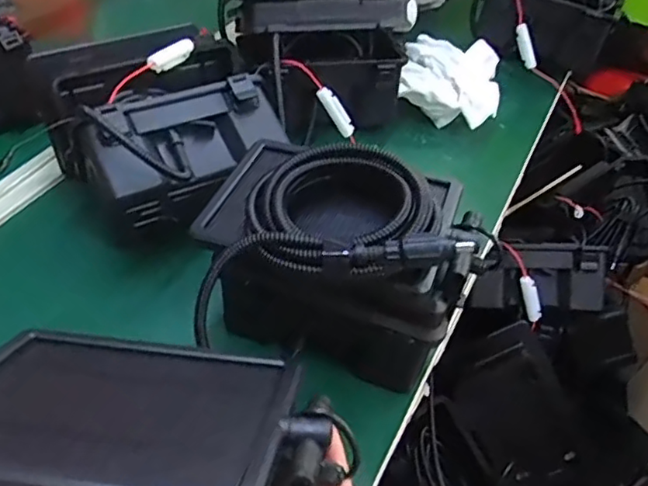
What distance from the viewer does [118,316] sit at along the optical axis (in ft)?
1.757

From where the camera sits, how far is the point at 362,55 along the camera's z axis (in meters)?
0.653

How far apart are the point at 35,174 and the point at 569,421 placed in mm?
632

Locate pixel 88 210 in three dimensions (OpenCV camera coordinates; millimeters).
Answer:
(-215, -30, 565)

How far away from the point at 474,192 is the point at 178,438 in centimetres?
54.6

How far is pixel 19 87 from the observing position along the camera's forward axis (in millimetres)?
624

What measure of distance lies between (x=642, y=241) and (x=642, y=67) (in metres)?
0.420

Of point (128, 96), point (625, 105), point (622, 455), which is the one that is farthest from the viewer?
point (625, 105)

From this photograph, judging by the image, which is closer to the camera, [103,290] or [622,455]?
[103,290]

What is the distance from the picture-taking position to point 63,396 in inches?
11.98

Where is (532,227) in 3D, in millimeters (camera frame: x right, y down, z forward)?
(289, -21, 840)

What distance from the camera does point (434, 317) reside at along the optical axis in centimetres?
40.6

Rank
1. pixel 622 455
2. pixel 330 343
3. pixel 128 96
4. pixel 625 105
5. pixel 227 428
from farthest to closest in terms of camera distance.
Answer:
pixel 625 105, pixel 622 455, pixel 128 96, pixel 330 343, pixel 227 428

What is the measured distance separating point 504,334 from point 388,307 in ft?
1.115

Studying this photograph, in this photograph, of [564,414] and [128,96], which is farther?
[564,414]

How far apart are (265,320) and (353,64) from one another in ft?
0.972

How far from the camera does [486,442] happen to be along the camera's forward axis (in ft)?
2.267

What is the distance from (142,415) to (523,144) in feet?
1.950

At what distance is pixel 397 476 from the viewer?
667mm

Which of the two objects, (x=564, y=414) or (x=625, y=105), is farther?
(x=625, y=105)

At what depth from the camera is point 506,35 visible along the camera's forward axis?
77.9 centimetres

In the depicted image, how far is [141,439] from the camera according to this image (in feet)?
0.913

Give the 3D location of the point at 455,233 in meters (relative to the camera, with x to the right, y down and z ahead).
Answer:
(0.087, -0.006, 0.406)
